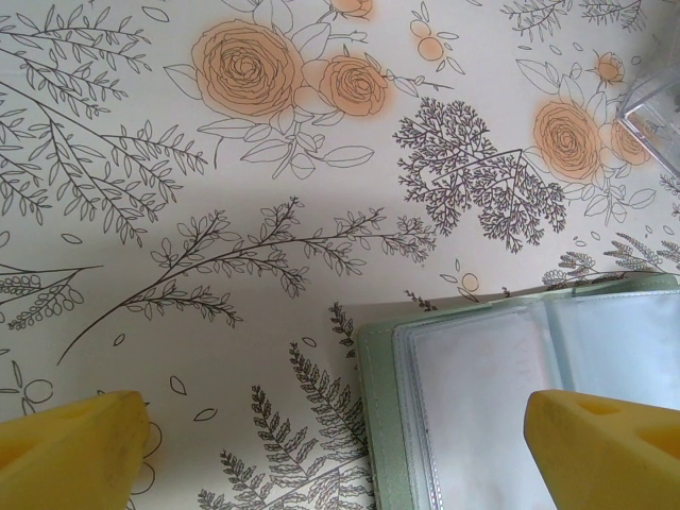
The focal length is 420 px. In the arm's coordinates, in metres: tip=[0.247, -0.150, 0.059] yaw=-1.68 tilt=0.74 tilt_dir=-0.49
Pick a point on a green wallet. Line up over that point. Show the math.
Green wallet: pixel (510, 394)
Going straight down, the gripper lands at: (305, 390)
Error right in the picture ~ 0.075 m
Error up in the picture ~ -0.004 m
Picture right, in the arm's axes = (cos(yaw), sin(yaw)) = (cos(-1.68), sin(-1.68)) = (-0.109, -0.994)
Picture up, in the arm's axes = (-sin(yaw), cos(yaw)) = (0.994, -0.109)
Move = error right * picture right + error up * picture up = 0.075 * (-0.109, -0.994) + (-0.004) * (0.994, -0.109) = (-0.012, -0.074) m
Goal = tip + move = (0.247, -0.150) + (-0.012, -0.074) = (0.235, -0.224) m
Length of the move = sqrt((-0.012)**2 + (-0.074)**2) = 0.075 m
Lined up already (within 0.02 m)? 0.075 >= 0.02, so no
